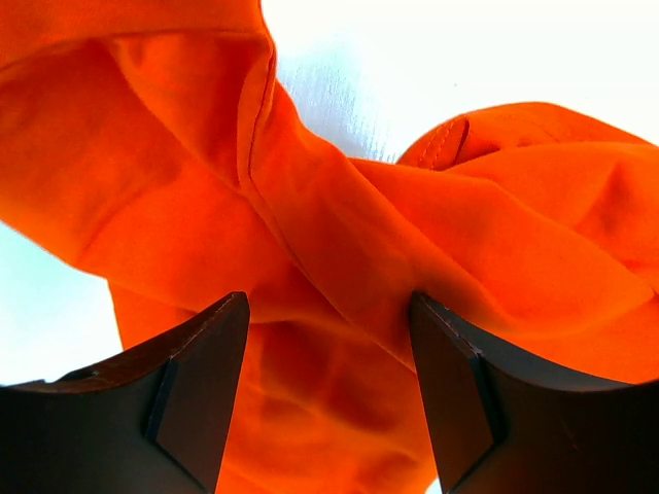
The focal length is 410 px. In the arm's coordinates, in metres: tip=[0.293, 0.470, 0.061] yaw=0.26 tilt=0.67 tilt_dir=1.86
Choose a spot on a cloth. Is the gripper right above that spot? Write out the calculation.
Cloth: at (163, 167)
Where the gripper would land: (326, 301)
Offset right in the picture: about -0.067 m
Offset up in the picture: about 0.050 m
Picture right, in the arm's axes = (cos(yaw), sin(yaw)) = (cos(0.26), sin(0.26)) = (0.966, 0.257)
Picture up, in the arm's axes = (-sin(yaw), cos(yaw)) = (-0.257, 0.966)
Move = offset right * picture right + offset up * picture up = -0.067 * (0.966, 0.257) + 0.050 * (-0.257, 0.966) = (-0.078, 0.031) m
Target = tip + move = (0.293, 0.470) + (-0.078, 0.031) = (0.215, 0.501) m
Distance to move = sqrt((-0.078)^2 + 0.031^2) = 0.084 m
Lined up (within 0.02 m)? 0.084 >= 0.02, so no
